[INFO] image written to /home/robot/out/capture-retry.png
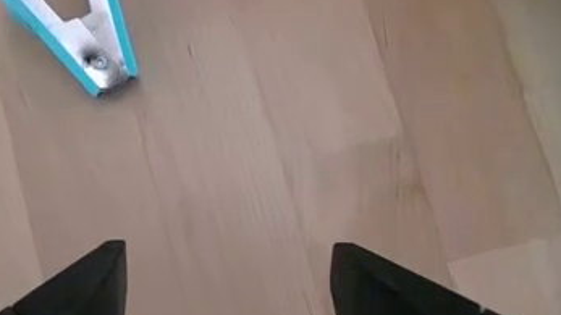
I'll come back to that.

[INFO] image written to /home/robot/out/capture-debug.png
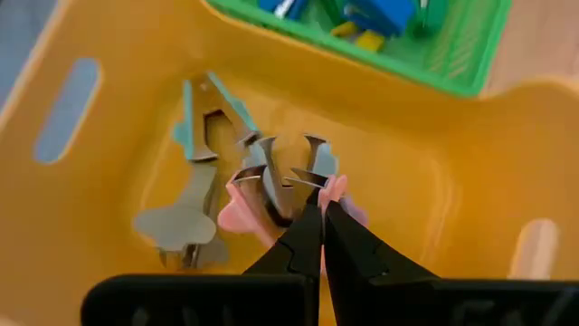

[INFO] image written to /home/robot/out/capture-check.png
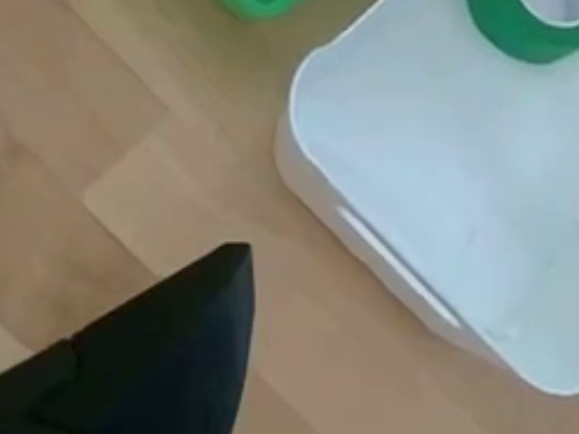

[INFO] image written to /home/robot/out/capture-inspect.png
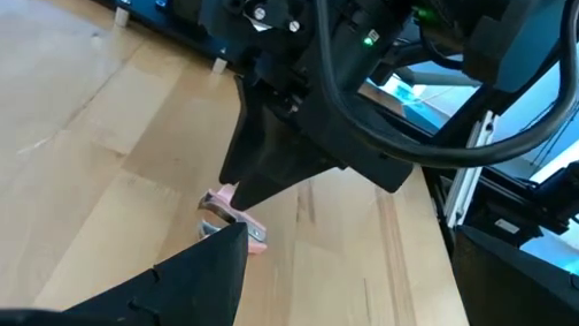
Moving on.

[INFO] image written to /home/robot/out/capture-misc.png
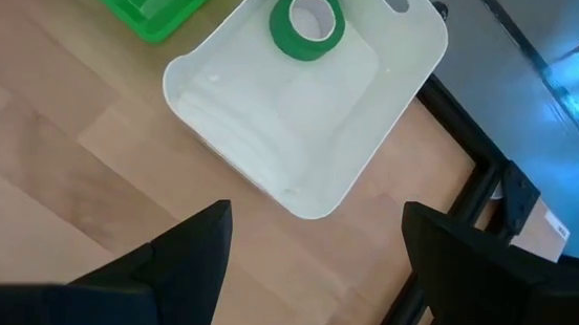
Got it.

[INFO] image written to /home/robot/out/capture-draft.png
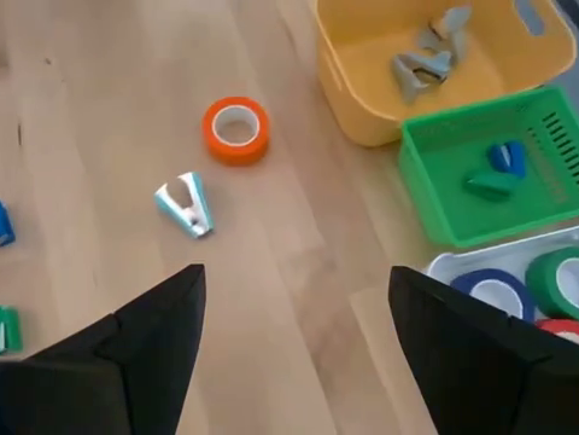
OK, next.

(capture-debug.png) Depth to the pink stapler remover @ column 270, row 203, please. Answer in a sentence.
Looking through the camera, the pink stapler remover @ column 270, row 203 is about 0.145 metres away.
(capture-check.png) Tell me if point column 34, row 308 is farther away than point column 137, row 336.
yep
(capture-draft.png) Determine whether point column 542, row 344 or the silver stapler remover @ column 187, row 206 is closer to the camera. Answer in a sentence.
Between the silver stapler remover @ column 187, row 206 and point column 542, row 344, the nearer to the camera turns out to be point column 542, row 344.
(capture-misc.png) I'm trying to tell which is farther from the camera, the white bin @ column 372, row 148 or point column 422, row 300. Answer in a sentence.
Comparing how far the white bin @ column 372, row 148 and point column 422, row 300 are from the camera, the farther is point column 422, row 300.
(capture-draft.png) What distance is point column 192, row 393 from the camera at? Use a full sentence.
The camera's distance to point column 192, row 393 comes out to 0.305 metres.
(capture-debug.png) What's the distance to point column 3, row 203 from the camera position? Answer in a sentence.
Relative to the camera, point column 3, row 203 sits at a depth of 0.105 metres.
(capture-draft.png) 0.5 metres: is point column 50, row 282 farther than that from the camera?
nope
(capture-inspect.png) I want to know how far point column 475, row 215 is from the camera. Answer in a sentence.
Point column 475, row 215 lies at roughly 0.545 metres from the camera.
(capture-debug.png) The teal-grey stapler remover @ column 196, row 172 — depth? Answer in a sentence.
The camera sees the teal-grey stapler remover @ column 196, row 172 at a depth of 0.153 metres.
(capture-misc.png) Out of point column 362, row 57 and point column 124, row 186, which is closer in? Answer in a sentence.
Of point column 362, row 57 and point column 124, row 186, the camera is closer to point column 124, row 186.
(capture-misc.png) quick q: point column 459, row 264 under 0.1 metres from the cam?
yep
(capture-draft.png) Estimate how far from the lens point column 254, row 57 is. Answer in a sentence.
Point column 254, row 57 appears at a camera distance of 0.407 metres.
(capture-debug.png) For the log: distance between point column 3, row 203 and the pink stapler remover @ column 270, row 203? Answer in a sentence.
The distance separating point column 3, row 203 and the pink stapler remover @ column 270, row 203 is roughly 0.102 metres.
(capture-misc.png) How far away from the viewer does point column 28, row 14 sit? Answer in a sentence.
Point column 28, row 14 lies at roughly 0.238 metres from the camera.
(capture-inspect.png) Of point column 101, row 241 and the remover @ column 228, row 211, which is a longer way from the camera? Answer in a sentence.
For point column 101, row 241 versus the remover @ column 228, row 211, the deeper object is the remover @ column 228, row 211.
